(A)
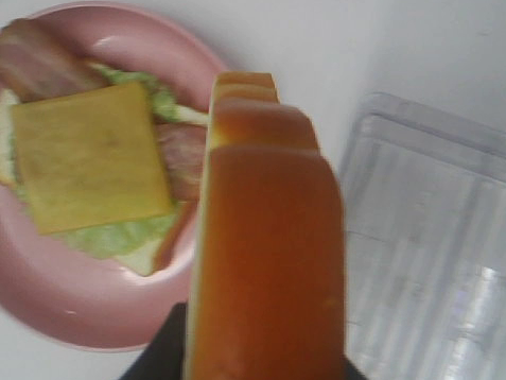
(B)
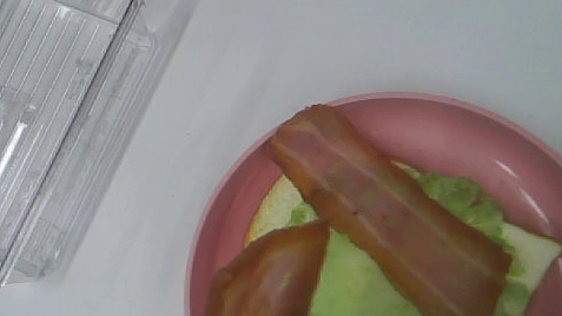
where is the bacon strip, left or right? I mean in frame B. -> right
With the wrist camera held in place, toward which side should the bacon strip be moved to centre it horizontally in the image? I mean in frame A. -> right
